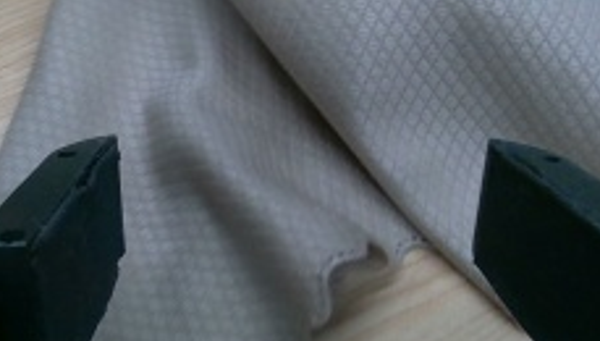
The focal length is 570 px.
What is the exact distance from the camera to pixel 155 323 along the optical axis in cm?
11.8

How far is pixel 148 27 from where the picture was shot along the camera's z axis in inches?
5.71

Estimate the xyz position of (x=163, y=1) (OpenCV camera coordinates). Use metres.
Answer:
(-0.036, -0.045, 0.146)

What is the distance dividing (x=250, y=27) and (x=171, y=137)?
0.117ft

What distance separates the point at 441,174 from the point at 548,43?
0.123 feet

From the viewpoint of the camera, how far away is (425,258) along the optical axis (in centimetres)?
13.6

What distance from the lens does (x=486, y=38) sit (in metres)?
0.133

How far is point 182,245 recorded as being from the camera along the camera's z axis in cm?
12.6

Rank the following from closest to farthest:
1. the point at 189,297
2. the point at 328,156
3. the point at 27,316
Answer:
the point at 27,316 < the point at 189,297 < the point at 328,156

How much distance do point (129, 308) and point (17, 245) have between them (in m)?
0.060

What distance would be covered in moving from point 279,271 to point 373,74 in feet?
0.164

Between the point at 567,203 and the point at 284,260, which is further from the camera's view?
the point at 284,260

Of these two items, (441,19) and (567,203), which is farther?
(441,19)

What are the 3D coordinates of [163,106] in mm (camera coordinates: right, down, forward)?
(-34, -16, 137)

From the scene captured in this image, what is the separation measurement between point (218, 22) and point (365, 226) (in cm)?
6.4

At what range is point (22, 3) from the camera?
14.5cm

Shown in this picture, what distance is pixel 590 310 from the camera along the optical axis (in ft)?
0.244

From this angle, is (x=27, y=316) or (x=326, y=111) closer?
(x=27, y=316)

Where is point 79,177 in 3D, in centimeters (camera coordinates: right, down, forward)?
(-3.1, 0.1, 7.8)

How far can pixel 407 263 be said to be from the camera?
134 millimetres

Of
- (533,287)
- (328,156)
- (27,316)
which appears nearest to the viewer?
(27,316)

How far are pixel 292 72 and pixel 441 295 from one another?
0.203 ft

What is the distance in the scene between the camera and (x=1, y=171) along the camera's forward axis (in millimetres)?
123
